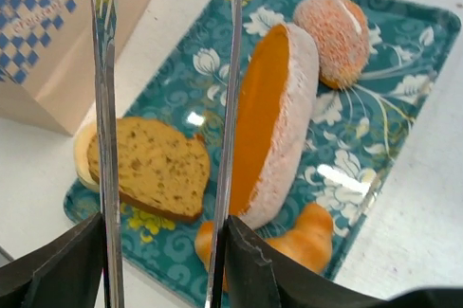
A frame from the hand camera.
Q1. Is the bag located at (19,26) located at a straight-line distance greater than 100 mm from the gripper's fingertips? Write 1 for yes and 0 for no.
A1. 1

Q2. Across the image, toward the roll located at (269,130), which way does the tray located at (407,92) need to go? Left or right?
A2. Left.

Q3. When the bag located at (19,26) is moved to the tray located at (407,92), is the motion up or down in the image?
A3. Down.

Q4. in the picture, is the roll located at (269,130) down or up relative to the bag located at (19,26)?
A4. Down.

